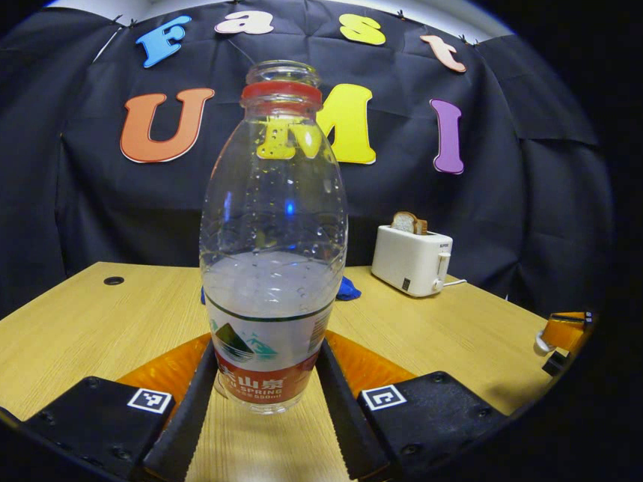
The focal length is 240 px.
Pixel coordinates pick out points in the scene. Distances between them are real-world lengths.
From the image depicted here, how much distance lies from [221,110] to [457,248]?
90.2cm

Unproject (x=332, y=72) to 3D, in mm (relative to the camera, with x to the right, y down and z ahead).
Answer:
(75, -606, 594)

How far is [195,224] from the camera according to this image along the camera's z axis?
573 mm

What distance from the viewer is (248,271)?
78mm

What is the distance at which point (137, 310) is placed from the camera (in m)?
0.305

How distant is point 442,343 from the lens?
32.8 cm

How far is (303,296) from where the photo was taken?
8.4cm

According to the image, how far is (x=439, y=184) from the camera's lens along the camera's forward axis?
0.722 meters

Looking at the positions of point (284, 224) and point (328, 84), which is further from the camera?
point (328, 84)

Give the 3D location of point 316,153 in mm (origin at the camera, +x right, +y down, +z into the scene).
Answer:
(-1, -36, 82)

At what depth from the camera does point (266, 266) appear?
0.077 metres

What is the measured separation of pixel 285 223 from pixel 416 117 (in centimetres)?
82.4

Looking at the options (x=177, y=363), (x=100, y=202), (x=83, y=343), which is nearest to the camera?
(x=177, y=363)

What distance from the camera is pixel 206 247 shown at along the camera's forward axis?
0.083 m

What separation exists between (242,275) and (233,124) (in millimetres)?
646

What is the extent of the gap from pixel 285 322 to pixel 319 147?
7.5 cm

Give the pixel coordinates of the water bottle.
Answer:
(273, 263)

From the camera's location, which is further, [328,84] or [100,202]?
[328,84]
